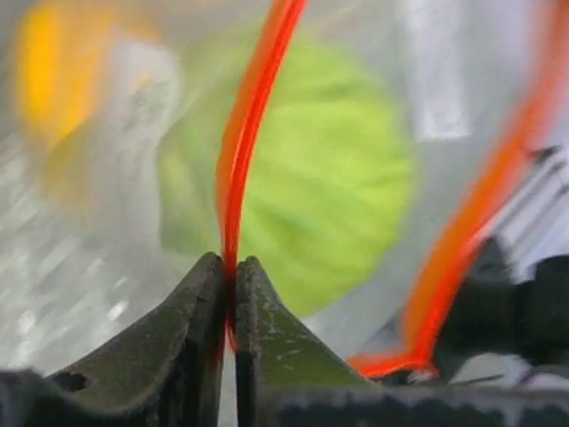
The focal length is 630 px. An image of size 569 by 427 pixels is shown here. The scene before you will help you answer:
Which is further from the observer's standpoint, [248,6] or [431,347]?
[431,347]

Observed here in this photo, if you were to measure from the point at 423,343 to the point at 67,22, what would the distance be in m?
0.375

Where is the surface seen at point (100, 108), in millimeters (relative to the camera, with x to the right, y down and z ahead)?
(-108, -62, 361)

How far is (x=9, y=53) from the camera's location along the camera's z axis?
327 mm

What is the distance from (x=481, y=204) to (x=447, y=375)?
179 mm

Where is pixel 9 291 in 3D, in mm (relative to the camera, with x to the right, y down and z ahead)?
(-142, 40, 317)

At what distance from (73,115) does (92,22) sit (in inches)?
2.32

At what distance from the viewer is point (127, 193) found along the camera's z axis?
36.8 cm

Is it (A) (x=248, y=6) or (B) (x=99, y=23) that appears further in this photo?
(A) (x=248, y=6)

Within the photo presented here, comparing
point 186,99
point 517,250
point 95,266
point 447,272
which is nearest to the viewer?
point 95,266

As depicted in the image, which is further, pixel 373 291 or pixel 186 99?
pixel 373 291

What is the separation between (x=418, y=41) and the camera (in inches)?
23.01

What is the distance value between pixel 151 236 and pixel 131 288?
3.4 cm

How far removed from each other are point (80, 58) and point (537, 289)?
374 mm

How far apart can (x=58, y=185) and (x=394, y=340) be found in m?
0.303

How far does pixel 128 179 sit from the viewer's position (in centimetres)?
36.9

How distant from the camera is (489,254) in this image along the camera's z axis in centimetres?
61.5

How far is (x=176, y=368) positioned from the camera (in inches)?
3.19

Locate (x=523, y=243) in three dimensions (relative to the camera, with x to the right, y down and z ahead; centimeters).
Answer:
(25.3, 3.1, 67.9)

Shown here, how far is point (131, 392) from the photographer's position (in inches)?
2.79

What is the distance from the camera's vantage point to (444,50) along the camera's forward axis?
24.17 inches

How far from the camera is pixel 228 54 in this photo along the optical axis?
432mm

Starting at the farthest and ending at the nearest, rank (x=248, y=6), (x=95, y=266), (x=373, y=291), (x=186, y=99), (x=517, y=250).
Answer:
1. (x=517, y=250)
2. (x=373, y=291)
3. (x=248, y=6)
4. (x=186, y=99)
5. (x=95, y=266)
